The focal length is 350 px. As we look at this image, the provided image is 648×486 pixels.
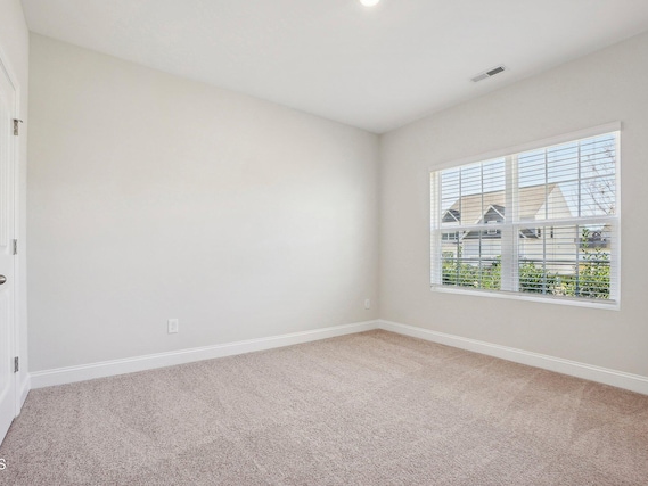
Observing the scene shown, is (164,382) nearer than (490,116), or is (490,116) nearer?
(164,382)

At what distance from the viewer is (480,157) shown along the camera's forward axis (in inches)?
144

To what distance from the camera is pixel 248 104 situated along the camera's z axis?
3748mm

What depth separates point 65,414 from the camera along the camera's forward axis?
90.6 inches

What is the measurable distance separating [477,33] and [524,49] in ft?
1.62

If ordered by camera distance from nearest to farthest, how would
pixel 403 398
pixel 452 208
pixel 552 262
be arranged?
pixel 403 398, pixel 552 262, pixel 452 208

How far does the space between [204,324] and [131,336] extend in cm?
62

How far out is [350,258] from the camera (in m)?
4.57

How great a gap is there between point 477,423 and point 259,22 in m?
3.08

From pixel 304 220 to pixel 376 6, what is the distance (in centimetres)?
231

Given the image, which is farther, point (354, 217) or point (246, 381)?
point (354, 217)

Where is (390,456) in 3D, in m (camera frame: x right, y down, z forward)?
(0.34, 1.11, 1.83)

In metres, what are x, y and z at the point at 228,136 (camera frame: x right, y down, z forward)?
(-0.96, -1.08, 3.61)

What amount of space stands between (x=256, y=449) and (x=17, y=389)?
164cm

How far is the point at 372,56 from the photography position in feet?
9.68

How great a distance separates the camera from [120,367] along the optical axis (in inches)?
119

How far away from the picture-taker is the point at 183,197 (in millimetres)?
3350

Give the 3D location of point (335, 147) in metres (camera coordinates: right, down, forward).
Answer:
(0.15, -1.20, 4.46)

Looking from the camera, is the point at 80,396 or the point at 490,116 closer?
the point at 80,396

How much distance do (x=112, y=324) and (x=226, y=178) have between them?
5.44ft

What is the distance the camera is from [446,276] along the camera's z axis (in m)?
4.04

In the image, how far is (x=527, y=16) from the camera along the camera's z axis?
7.93ft

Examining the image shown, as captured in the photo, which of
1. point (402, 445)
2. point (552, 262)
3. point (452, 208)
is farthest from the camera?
point (452, 208)
